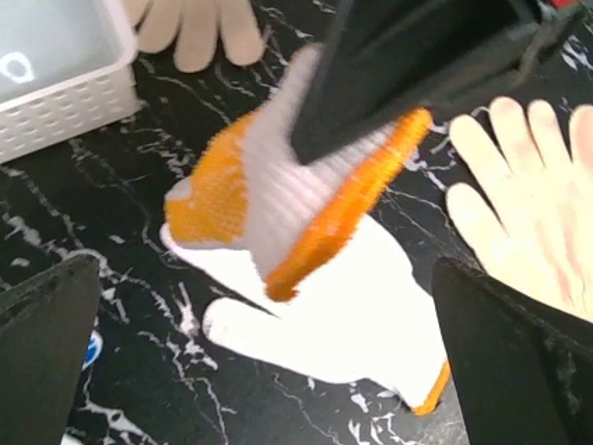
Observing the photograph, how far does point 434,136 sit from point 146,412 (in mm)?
298

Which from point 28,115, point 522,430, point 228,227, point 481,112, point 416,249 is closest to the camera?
point 522,430

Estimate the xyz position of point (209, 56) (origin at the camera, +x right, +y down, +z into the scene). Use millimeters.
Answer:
(-71, -133, 434)

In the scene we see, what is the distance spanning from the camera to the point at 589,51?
482 mm

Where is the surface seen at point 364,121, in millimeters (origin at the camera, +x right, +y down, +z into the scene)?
(21, -32, 174)

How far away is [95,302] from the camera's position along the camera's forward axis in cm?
14.7

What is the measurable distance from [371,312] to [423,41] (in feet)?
0.831

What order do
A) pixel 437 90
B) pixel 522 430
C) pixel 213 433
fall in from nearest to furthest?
pixel 522 430 → pixel 437 90 → pixel 213 433

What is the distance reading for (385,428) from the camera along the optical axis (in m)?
0.383

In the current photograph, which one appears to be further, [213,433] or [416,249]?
[416,249]

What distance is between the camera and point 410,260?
0.414m

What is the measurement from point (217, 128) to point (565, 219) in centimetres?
27.7

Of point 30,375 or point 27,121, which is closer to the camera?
point 30,375

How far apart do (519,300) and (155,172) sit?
336mm

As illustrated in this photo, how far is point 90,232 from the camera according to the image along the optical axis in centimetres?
39.1

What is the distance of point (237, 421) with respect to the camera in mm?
372

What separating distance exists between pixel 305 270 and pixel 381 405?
0.246m

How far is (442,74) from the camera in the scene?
16.3cm

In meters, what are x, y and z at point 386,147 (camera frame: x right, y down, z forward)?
(0.029, -0.024, 0.177)

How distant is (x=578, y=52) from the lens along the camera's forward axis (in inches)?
18.89

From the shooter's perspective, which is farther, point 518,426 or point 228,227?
point 228,227

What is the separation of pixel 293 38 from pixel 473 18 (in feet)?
1.003

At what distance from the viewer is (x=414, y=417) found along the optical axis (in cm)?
38.7
